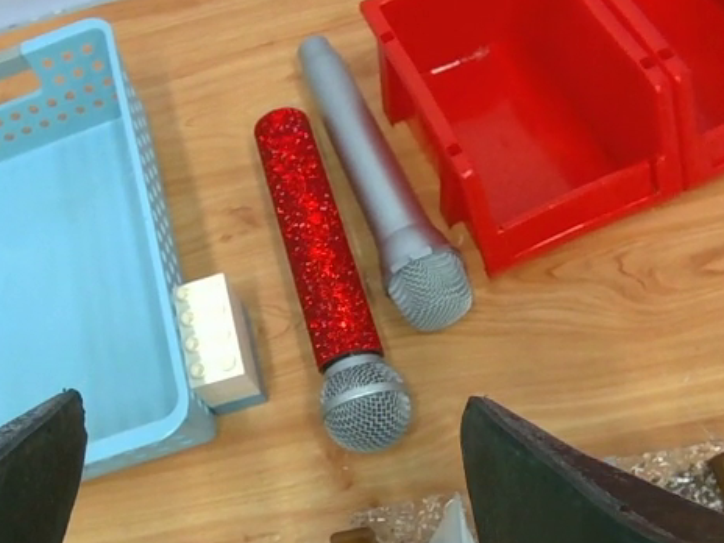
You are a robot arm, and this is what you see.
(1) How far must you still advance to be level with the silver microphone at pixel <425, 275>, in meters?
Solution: 0.180 meters
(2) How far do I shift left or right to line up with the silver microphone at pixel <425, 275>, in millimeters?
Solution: 82 millimeters to the right
